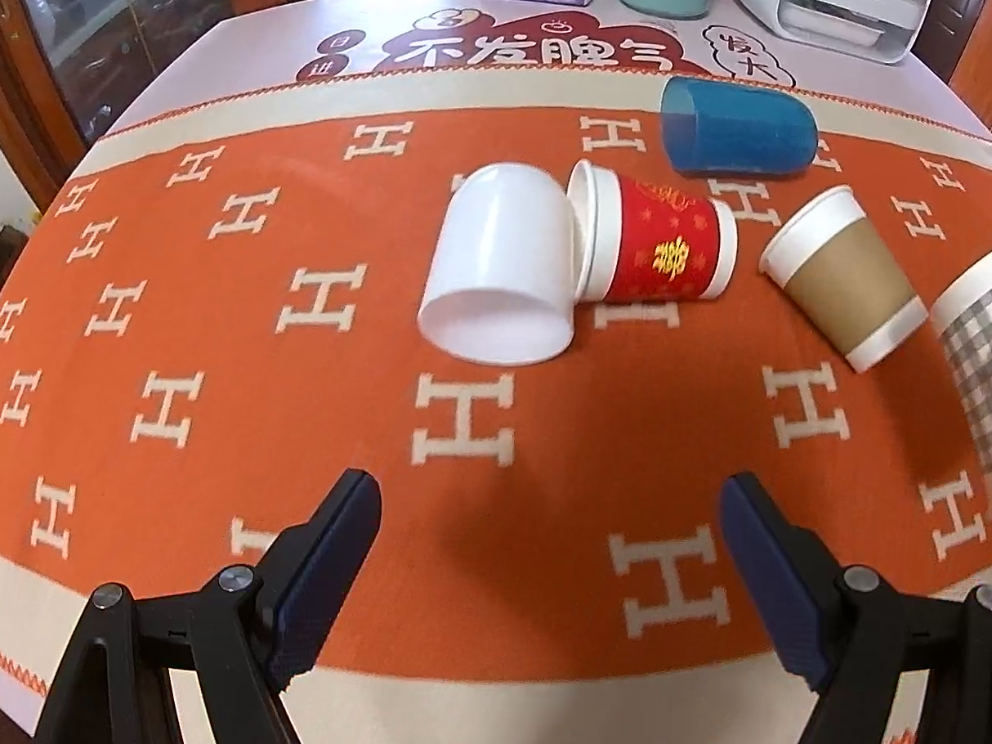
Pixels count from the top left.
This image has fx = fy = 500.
In a vertically flipped version of this photo, is the blue cup at (717,124) on the left or right?
[A] left
[B] right
Answer: B
If this photo were flipped upside down, would the red cup at (648,242) appear above the blue cup at (717,124)?
[A] yes
[B] no
Answer: A
